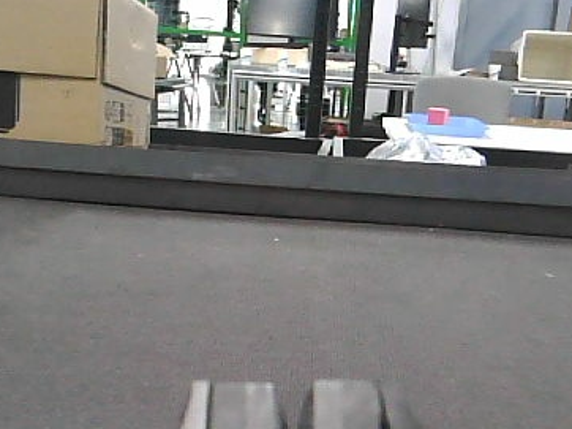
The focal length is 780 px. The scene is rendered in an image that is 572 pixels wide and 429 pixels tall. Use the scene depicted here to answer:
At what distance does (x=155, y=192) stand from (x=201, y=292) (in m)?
0.332

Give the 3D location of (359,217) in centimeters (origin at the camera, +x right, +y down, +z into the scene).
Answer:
(9.3, 0.4, 100.5)

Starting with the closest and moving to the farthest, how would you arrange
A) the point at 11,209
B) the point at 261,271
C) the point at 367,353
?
the point at 367,353, the point at 261,271, the point at 11,209

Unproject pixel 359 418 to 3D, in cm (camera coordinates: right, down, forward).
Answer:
(1.0, 2.7, 10.4)

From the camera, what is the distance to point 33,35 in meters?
1.021

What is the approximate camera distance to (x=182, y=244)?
0.871m

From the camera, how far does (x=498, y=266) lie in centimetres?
84.2

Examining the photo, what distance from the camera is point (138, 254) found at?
2.703 feet

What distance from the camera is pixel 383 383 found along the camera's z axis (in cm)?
55.2

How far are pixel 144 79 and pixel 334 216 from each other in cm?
38.7

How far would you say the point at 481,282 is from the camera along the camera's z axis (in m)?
0.791

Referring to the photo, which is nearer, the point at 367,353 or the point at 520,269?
the point at 367,353

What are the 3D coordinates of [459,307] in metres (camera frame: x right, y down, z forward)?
(0.157, 0.085, 0.712)

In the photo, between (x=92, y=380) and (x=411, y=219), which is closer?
(x=92, y=380)

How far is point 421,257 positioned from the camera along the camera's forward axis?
2.844ft

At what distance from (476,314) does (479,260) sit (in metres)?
0.174

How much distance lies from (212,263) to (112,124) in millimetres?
366

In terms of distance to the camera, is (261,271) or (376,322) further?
(261,271)

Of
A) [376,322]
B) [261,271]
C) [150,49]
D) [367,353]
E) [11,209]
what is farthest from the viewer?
[150,49]

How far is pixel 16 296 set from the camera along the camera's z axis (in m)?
0.687

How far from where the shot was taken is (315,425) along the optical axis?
0.102 m

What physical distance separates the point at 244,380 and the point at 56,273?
0.287 metres

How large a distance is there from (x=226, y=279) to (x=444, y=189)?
35.3 centimetres
